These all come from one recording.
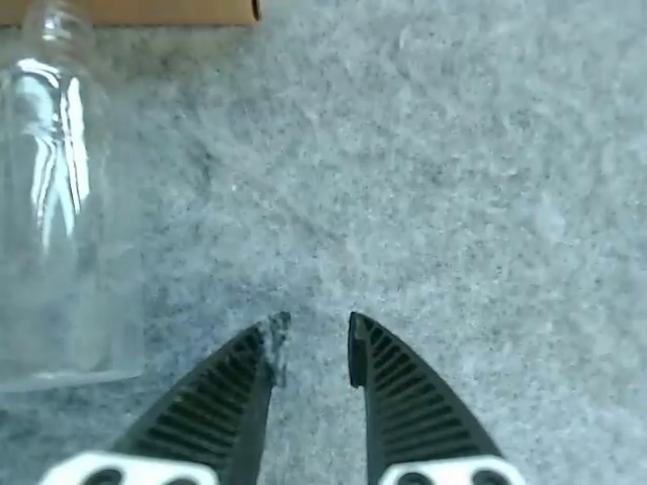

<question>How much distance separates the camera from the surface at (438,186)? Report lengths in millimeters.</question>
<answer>157</answer>
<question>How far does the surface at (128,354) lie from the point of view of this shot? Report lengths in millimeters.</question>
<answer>137</answer>
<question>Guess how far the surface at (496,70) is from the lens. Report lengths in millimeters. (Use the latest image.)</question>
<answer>170</answer>
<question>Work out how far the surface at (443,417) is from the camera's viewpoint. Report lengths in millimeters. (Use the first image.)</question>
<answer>92</answer>
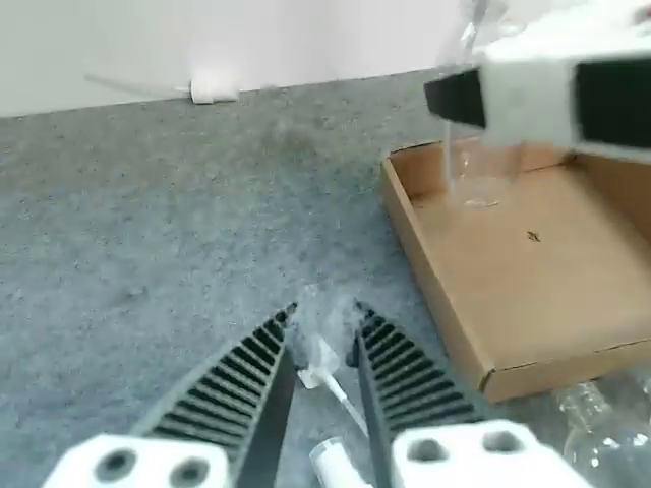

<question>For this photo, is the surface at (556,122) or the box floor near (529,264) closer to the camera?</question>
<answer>surface at (556,122)</answer>
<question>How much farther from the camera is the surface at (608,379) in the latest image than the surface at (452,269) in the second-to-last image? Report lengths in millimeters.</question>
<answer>84</answer>
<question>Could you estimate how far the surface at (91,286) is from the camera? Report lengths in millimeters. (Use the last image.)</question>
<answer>297</answer>
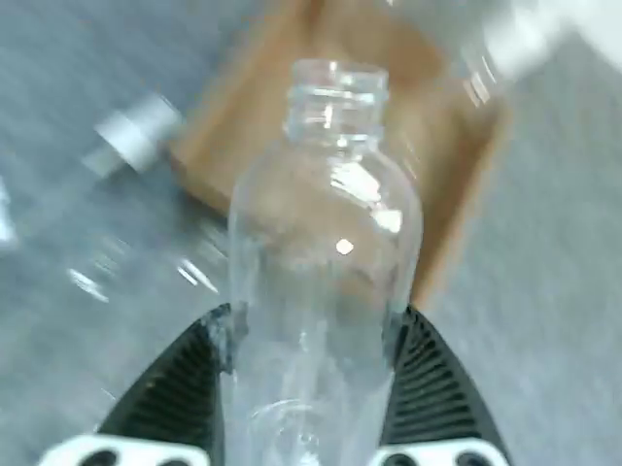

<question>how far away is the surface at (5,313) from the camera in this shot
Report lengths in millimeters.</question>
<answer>227</answer>
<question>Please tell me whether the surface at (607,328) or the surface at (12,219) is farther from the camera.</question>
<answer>surface at (607,328)</answer>
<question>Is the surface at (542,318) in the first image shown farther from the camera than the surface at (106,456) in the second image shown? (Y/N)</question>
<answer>Y</answer>
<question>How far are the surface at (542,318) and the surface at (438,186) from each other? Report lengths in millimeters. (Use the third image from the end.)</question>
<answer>55</answer>
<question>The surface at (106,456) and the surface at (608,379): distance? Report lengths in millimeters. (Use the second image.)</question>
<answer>244</answer>
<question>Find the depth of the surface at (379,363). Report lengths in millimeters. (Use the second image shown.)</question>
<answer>106</answer>
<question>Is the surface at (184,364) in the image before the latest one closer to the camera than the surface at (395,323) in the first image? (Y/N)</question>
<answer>N</answer>
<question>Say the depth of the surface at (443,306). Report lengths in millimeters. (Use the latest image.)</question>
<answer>282</answer>
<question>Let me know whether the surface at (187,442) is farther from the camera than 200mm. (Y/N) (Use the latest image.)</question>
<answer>N</answer>
